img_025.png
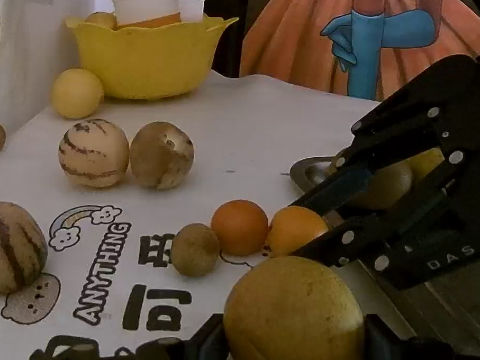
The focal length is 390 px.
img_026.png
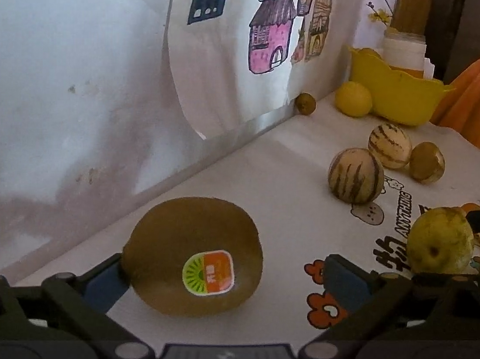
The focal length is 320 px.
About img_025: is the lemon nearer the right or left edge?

Left.

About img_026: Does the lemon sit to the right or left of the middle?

Right.

